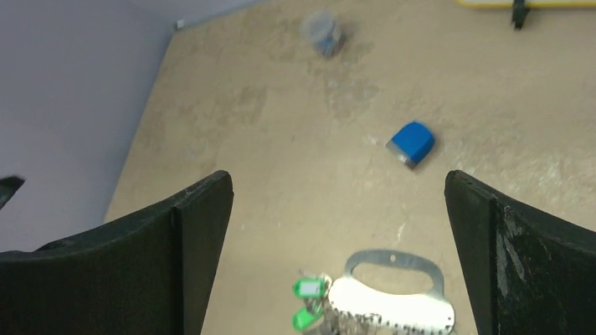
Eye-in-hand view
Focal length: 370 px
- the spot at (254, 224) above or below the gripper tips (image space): Below.
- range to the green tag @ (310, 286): 46.2 centimeters.
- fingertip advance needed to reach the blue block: 19.4 centimeters.
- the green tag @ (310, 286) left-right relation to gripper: Left.
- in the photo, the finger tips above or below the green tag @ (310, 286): Above.
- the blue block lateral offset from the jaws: 8.5 centimeters right.
